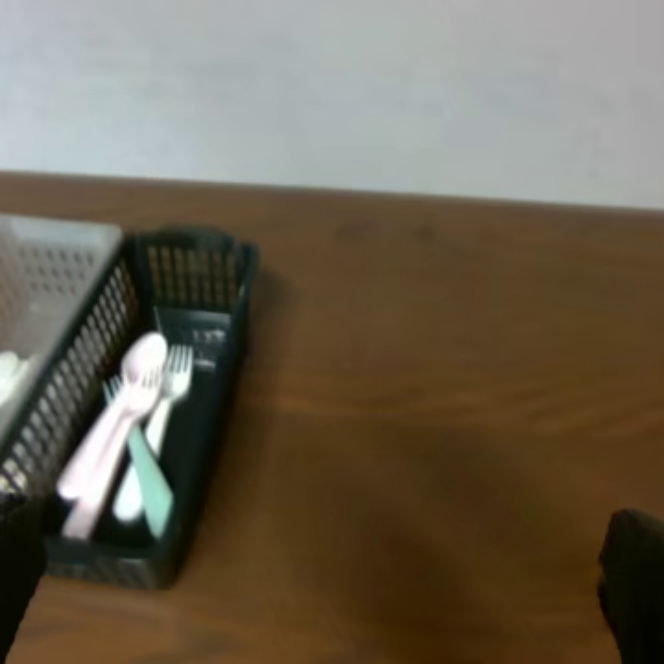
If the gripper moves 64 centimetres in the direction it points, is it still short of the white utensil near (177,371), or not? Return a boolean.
False
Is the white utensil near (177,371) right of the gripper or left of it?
Looks like left.
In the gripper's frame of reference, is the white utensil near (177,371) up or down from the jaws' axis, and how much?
You'd move 17.7 centimetres down.
